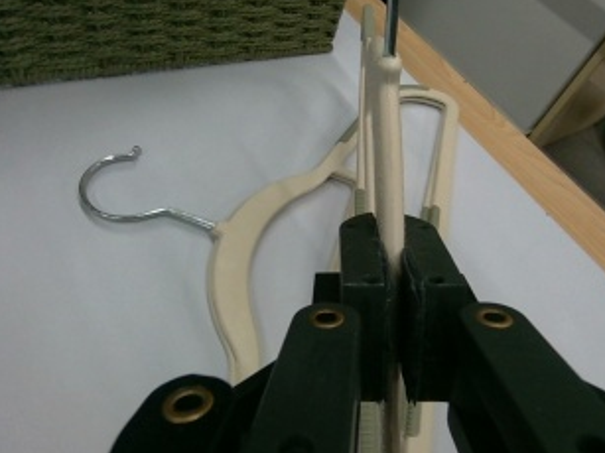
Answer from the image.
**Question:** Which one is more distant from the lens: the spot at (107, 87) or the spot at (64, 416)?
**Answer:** The spot at (107, 87)

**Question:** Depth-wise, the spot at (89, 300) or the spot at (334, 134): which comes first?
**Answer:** The spot at (89, 300)

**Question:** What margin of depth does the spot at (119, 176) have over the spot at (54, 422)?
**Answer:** 77 millimetres

